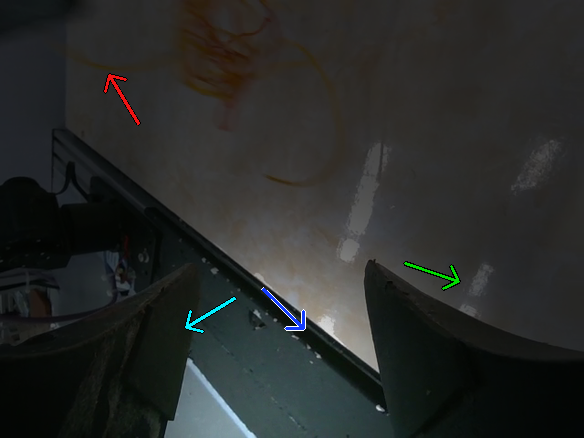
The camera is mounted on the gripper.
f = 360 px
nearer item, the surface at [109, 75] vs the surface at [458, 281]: the surface at [458, 281]
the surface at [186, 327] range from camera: 0.126 metres
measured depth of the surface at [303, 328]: 0.270 metres
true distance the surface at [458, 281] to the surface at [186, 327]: 0.140 metres
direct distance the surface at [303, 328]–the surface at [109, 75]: 0.407 metres
